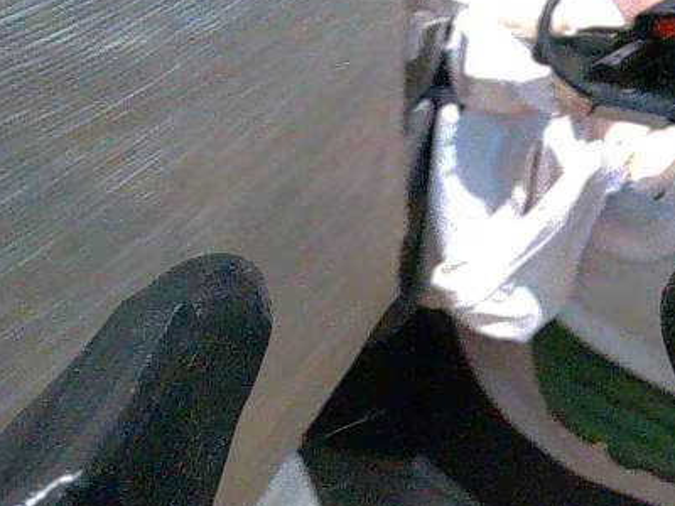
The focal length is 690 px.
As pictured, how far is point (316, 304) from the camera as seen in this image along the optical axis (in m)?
0.306

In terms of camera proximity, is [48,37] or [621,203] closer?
[48,37]

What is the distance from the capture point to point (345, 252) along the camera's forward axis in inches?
12.49

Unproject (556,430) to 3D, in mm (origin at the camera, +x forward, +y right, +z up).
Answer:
(561, 185, -151)

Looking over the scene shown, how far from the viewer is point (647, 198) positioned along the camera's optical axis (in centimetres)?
36.2

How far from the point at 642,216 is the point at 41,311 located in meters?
0.319

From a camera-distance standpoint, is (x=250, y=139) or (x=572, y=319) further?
(x=572, y=319)

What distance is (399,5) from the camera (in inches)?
10.94

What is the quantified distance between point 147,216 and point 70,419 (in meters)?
0.119

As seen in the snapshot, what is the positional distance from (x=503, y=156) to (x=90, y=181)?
0.938ft

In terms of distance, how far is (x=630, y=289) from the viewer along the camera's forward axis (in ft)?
1.303

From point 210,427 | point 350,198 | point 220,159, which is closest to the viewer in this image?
point 210,427

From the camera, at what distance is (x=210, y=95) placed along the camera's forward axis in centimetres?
18.2

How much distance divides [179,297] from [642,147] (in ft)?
1.212

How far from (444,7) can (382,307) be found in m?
0.184

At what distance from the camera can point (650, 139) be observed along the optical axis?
0.389 metres

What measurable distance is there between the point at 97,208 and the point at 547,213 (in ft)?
0.911

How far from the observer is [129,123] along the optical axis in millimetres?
160

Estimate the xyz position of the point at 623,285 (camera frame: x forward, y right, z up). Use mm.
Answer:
(400, 176, -21)

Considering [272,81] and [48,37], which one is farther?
[272,81]

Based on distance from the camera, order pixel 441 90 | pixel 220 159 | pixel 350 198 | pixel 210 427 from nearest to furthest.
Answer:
pixel 210 427
pixel 220 159
pixel 350 198
pixel 441 90

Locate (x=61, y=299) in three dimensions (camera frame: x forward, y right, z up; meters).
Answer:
(0.164, -0.063, -0.011)

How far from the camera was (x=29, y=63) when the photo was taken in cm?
13.2
